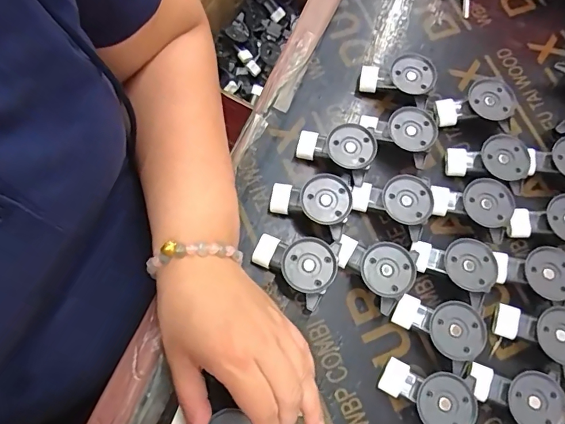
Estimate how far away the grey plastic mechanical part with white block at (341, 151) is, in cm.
38.5
